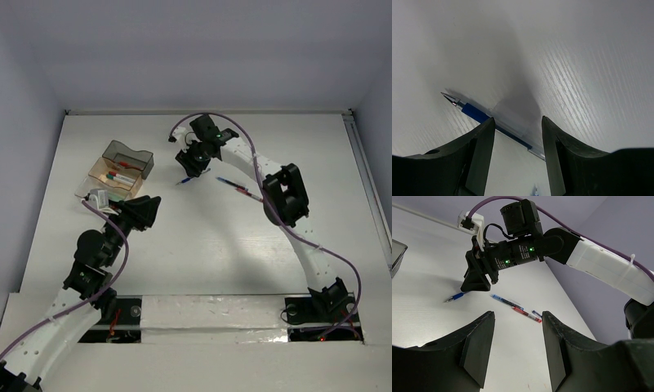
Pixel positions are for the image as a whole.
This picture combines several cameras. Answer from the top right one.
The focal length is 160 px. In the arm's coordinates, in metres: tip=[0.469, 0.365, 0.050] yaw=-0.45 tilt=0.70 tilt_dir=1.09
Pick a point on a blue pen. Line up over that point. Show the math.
Blue pen: at (478, 117)
Going straight down, the gripper lands at: (518, 115)
Gap right in the image ≈ -0.038 m
Gap up in the image ≈ 0.001 m
Image right, in the arm's axes = (cos(yaw), sin(yaw)) = (cos(-0.45), sin(-0.45)) = (0.900, -0.435)
Image up, in the arm's axes = (-sin(yaw), cos(yaw)) = (0.435, 0.900)
Move = gap right × image right + gap up × image up = -0.038 × (0.900, -0.435) + 0.001 × (0.435, 0.900) = (-0.034, 0.017) m
Target = tip + move = (0.469, 0.365) + (-0.034, 0.017) = (0.435, 0.382) m
Length of the move = √((-0.034)² + 0.017²) = 0.038 m
Lined up to begin with (within 0.02 m)? 0.038 ≥ 0.02, so no
